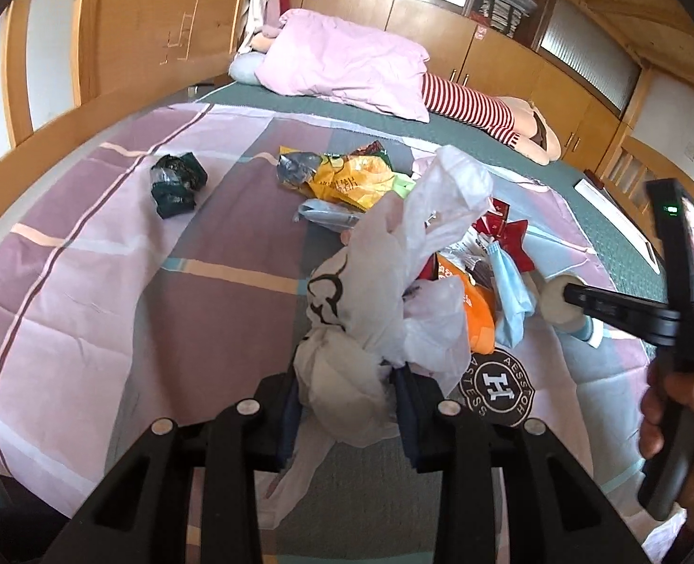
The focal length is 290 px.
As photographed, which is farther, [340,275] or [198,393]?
[198,393]

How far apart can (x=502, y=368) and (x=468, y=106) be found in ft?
3.09

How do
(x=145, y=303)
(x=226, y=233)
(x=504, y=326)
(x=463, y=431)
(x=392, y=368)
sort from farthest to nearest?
(x=226, y=233) → (x=504, y=326) → (x=145, y=303) → (x=392, y=368) → (x=463, y=431)

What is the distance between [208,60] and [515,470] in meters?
0.93

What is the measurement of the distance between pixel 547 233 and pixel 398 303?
0.49m

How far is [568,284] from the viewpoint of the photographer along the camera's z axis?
20.2cm

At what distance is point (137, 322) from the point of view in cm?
17.3

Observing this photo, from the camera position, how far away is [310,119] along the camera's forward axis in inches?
20.09

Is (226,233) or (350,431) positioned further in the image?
(226,233)

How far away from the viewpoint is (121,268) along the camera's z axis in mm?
198

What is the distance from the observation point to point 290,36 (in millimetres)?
570

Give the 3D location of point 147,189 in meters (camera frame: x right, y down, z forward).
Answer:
(-0.236, -0.110, 0.272)

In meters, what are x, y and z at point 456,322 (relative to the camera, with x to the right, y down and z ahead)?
(0.043, 0.016, 0.109)

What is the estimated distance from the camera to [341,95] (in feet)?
2.09

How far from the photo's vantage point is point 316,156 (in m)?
0.27

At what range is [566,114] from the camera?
1003 millimetres

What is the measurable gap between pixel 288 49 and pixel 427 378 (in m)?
0.83

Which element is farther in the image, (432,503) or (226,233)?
(226,233)

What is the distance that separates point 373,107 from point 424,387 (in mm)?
741

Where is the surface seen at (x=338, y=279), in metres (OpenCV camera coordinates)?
(-0.003, -0.001, 0.098)

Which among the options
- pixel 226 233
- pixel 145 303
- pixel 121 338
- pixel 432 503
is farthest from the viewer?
pixel 226 233

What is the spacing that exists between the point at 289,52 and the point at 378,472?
0.86m

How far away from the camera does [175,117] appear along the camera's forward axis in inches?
16.57
